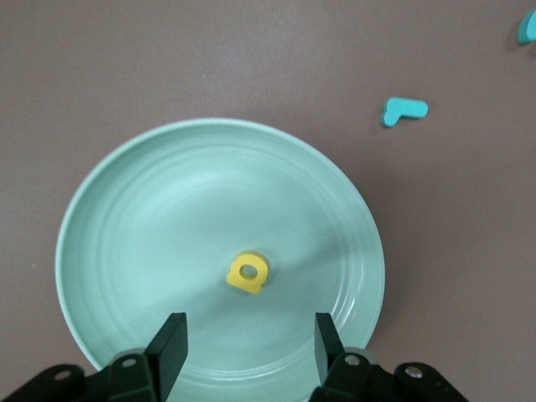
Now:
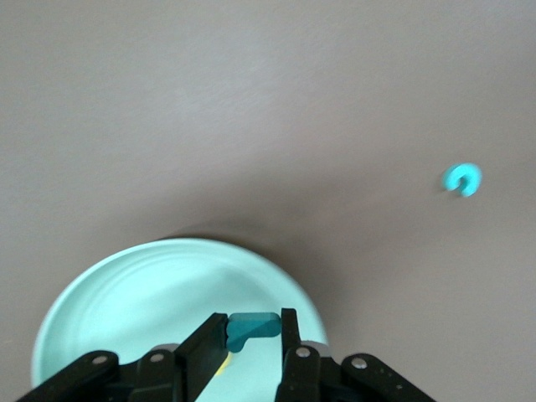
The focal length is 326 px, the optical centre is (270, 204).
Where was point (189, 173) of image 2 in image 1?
[204, 55]
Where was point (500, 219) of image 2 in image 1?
out of view
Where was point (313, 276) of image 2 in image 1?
[360, 171]
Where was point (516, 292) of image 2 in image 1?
out of view
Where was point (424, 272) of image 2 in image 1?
[498, 158]
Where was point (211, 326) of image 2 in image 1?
on the gripper
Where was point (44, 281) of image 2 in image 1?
[62, 196]
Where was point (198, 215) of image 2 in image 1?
[219, 105]
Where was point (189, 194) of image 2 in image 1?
[207, 81]
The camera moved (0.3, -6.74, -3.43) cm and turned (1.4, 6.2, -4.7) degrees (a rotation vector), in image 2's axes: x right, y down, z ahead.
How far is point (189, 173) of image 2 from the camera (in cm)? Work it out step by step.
Match in image 1: (204, 55)
Lens distortion: small
Without the rotation = (204, 55) rotated by (-1.4, -6.2, 4.7) degrees = (180, 54)
Shift in y = 54 − 173 = -119 px
Pixels from centre = 54 − 204 = -150 px
Depth = (focal length × move down − pixels from centre × move ahead) / shift = (326 × (-6.74) − (-150) × (-3.43)) / (-119) = (-2197.24 − 514.5) / (-119) = -2711.74 / (-119) = 22.8 cm
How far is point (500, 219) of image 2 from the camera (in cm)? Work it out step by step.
Match in image 1: out of view, so can't triangulate
Depth ≈ 25.6 cm
